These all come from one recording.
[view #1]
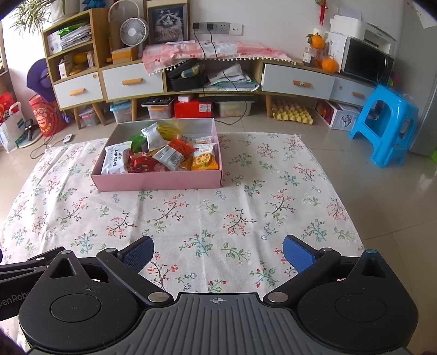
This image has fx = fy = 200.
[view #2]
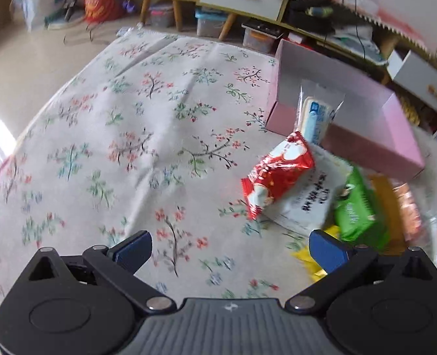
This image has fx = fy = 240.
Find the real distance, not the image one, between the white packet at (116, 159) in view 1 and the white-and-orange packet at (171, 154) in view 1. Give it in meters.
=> It comes to 0.105 m.
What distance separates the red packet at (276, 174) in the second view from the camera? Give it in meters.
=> Approximately 0.194 m.
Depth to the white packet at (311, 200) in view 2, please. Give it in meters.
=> 0.201 m from the camera.
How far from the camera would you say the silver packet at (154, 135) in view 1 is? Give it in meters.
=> The depth is 0.375 m.
